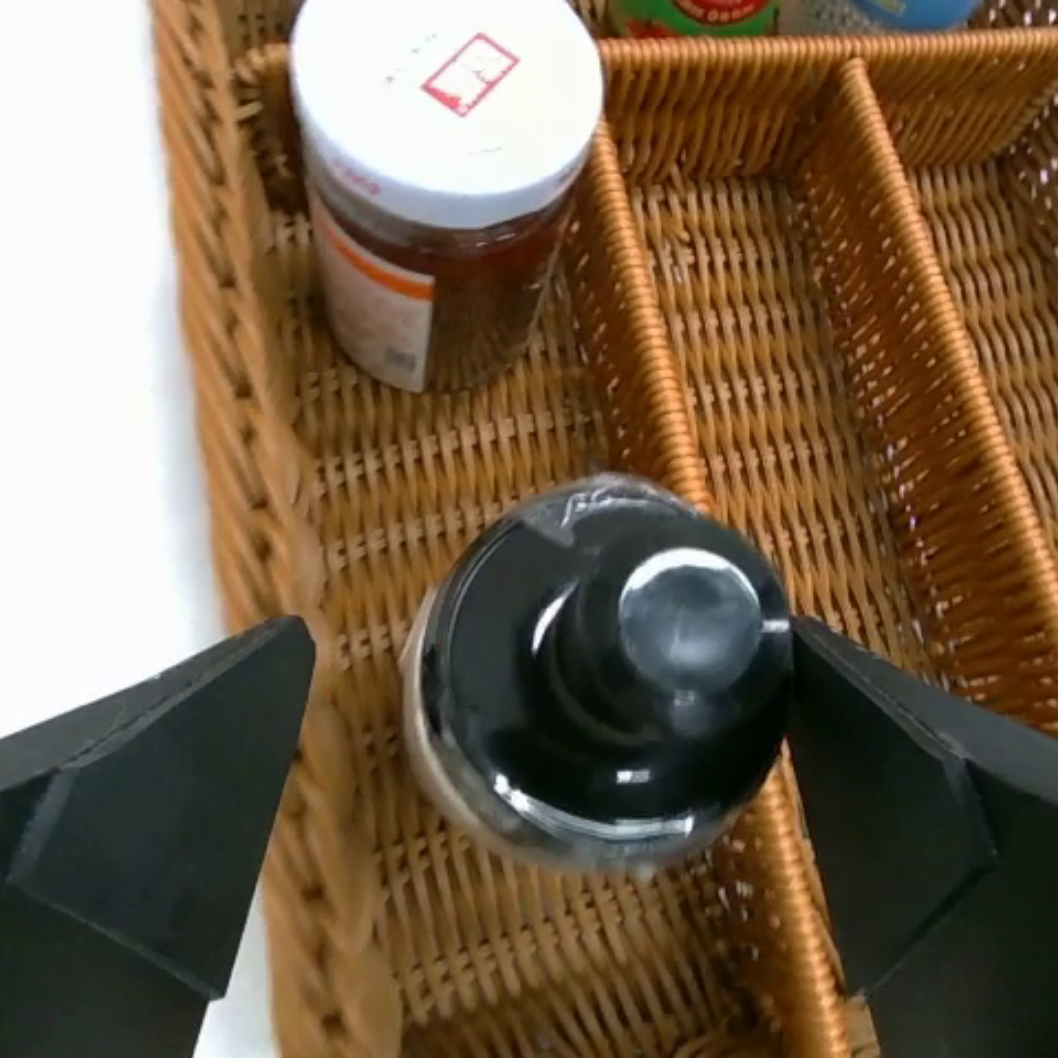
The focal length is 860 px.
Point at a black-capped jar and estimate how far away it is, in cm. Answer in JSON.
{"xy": [605, 664], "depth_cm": 10.0}
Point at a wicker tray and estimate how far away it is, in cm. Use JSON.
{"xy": [230, 331], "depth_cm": 19.2}
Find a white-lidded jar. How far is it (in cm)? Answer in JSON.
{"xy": [446, 133], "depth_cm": 16.5}
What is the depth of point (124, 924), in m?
0.091
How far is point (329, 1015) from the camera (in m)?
0.161
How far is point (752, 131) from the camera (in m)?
0.270
